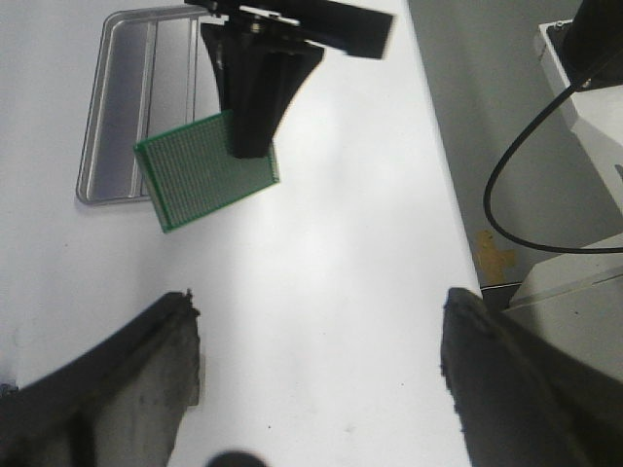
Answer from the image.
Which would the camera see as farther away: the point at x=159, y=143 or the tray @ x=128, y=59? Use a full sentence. Between the point at x=159, y=143 and the tray @ x=128, y=59, the greater distance from the camera belongs to the tray @ x=128, y=59.
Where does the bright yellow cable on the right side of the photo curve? The cable on the right isn't yellow; it is black, and it curves over the grey floor.
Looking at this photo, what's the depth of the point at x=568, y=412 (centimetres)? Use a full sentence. The distance from the camera to the point at x=568, y=412 is 6.7 cm.
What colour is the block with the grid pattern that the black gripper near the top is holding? The block with the grid pattern is green.
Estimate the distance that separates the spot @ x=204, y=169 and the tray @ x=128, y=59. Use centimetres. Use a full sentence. The direct distance between the spot @ x=204, y=169 and the tray @ x=128, y=59 works out to 30.0 cm.
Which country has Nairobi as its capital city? Nairobi is the capital of Kenya.
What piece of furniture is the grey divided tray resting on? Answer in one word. Table
